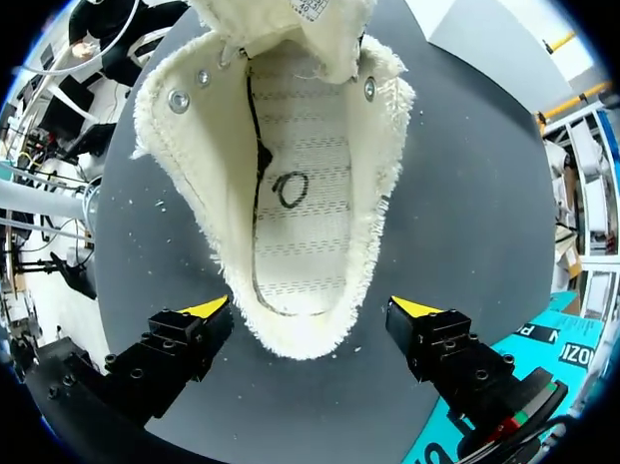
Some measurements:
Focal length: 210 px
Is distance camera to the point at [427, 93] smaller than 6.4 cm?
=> No.
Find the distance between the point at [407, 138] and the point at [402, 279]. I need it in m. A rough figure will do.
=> The Euclidean distance from the point at [407, 138] to the point at [402, 279] measures 0.12 m.
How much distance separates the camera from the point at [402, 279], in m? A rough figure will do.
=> In this image, the depth of the point at [402, 279] is roughly 0.15 m.
